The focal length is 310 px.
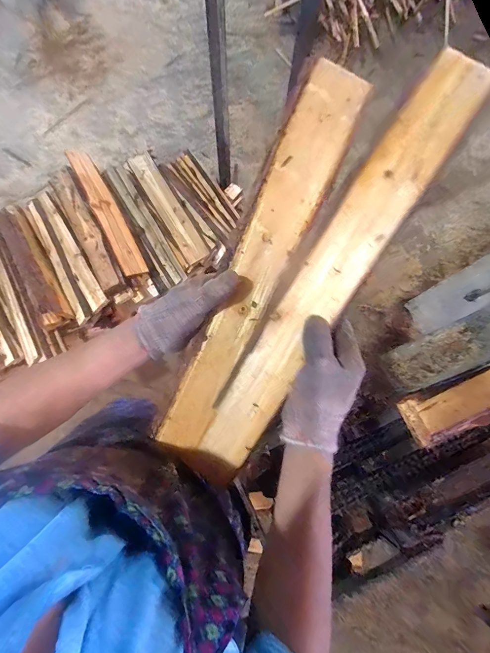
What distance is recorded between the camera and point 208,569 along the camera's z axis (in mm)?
260

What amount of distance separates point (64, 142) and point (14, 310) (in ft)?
4.194

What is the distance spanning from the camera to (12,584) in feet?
0.543

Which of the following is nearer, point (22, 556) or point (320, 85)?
point (22, 556)

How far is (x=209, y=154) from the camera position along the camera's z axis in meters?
1.861

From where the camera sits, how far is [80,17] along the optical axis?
6.403 feet

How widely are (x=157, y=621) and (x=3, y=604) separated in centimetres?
9.4

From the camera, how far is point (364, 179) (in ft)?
1.035

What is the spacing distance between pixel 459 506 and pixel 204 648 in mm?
530

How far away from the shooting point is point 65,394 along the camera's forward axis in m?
0.343

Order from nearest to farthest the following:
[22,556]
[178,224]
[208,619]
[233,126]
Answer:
[22,556] → [208,619] → [178,224] → [233,126]

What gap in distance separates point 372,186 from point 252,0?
8.585 feet

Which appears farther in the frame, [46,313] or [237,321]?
[46,313]

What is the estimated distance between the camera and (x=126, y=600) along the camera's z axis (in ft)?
0.640

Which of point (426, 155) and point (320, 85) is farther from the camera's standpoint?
point (320, 85)

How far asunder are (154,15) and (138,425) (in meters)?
2.608

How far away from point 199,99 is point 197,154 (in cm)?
31.2

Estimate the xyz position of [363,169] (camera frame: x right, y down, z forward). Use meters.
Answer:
(0.113, -0.150, 0.313)

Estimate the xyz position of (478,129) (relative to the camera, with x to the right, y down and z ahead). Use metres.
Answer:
(1.364, -1.149, 1.974)

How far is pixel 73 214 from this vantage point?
3.241ft

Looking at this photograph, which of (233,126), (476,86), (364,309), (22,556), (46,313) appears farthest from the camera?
(233,126)

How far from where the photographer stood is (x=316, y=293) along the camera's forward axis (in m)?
0.337

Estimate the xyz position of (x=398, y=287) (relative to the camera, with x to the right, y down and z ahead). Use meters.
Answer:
(0.772, -0.191, 1.634)
